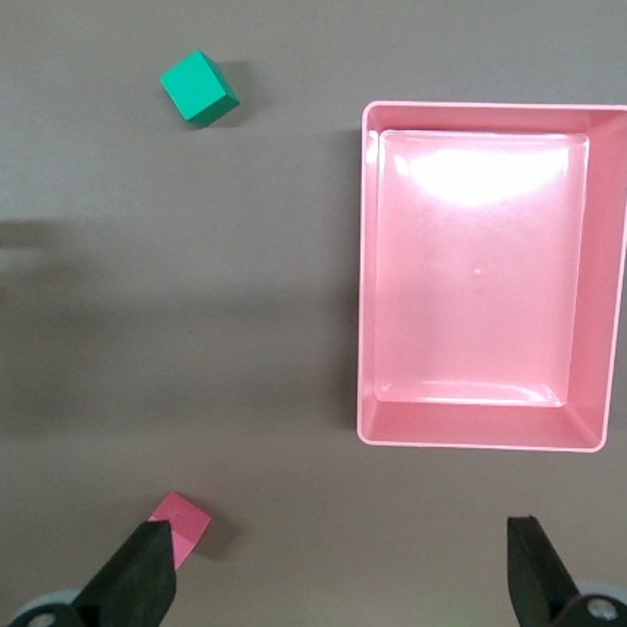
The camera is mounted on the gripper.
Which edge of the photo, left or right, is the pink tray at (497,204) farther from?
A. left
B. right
A
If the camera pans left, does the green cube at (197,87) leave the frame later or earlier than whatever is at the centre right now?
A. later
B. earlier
A
